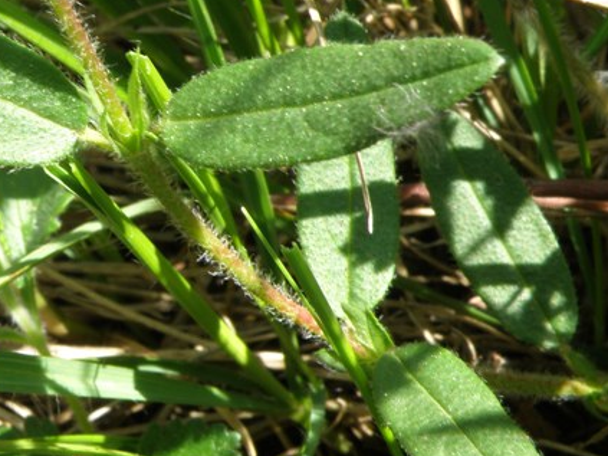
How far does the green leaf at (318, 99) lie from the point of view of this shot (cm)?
14.7 cm.

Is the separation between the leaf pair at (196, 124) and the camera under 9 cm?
No.

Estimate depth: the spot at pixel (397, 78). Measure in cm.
14.2 cm.

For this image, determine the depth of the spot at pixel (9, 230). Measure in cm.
19.7 cm.

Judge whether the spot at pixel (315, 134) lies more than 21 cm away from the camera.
No.

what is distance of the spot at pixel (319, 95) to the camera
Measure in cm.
14.7 cm.

